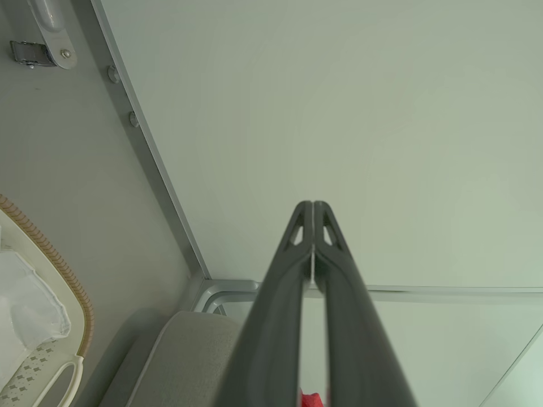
From the camera, how far is the surface at (535, 370) in cm?
about 90.4 cm
From the camera, how far is the partition wall at (395, 141) in cm?
about 54.8 cm
Is the surface at (491, 131) nearer than 97 cm to the camera or not? Reply YES or NO.
YES
Of the surface at (155, 333) and the surface at (401, 18), which has the smaller depth?
the surface at (401, 18)
Is the surface at (337, 111) nearer the camera than the surface at (16, 241), or is it the reverse?
the surface at (16, 241)
I'd like to know the distance between the surface at (155, 333) and the partition wall at (395, 141). Answer in cm.
about 69.2 cm
If you stretched a string from the surface at (16, 241) straight to the surface at (401, 18), how long would it be in cm?
about 64.2 cm
What's the 3D distance the surface at (491, 131) to the surface at (172, 99) in cm?
about 65.6 cm
